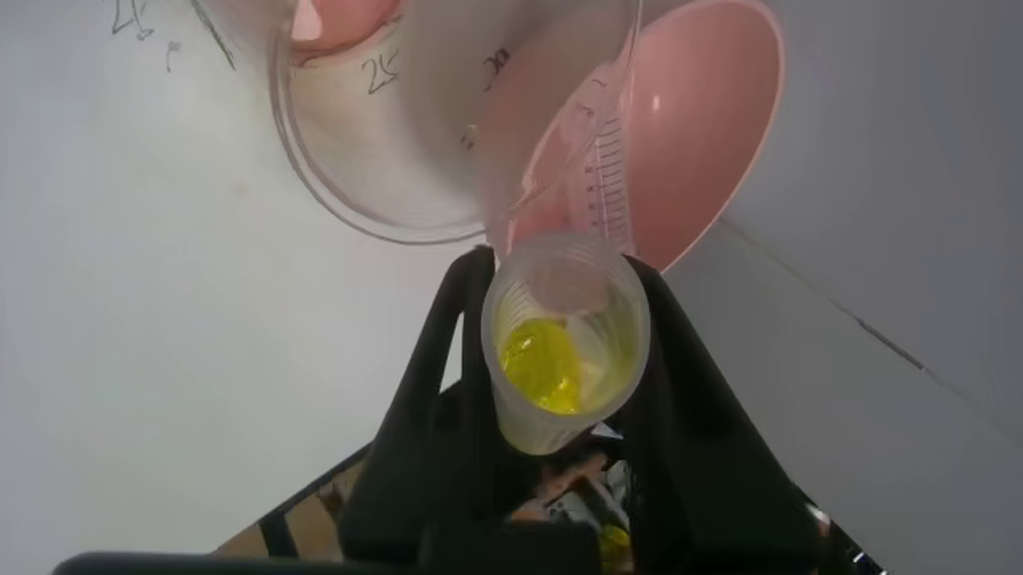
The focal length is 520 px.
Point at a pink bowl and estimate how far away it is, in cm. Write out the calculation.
Pixel: (708, 64)
Opposite edges: (627, 125), (762, 141)
Apparent span = √((762 - 627)² + (141 - 125)²) = 136 px
Physical span ≈ 6.6 cm
Depth = focal length · physical span / apparent span = 520 · 6.6 / 136 = 25.2 cm
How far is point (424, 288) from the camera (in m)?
0.296
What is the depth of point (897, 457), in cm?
39.8
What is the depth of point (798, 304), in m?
0.407
